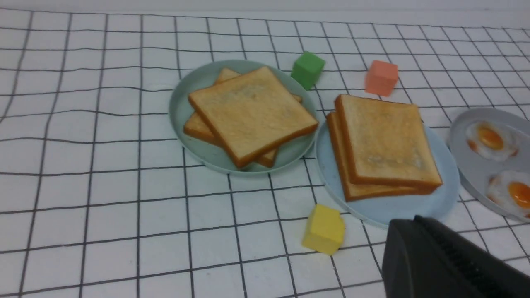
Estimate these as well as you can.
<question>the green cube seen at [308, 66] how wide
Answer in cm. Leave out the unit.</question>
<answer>4.0</answer>
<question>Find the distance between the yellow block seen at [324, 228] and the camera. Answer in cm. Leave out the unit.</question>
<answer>37.2</answer>
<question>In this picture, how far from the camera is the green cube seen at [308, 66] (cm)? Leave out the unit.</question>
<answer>50.9</answer>
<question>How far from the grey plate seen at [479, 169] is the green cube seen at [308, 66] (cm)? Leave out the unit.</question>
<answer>26.7</answer>
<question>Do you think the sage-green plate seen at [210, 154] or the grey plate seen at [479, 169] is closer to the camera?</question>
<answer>sage-green plate</answer>
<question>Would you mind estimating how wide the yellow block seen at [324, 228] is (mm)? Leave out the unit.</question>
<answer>38</answer>
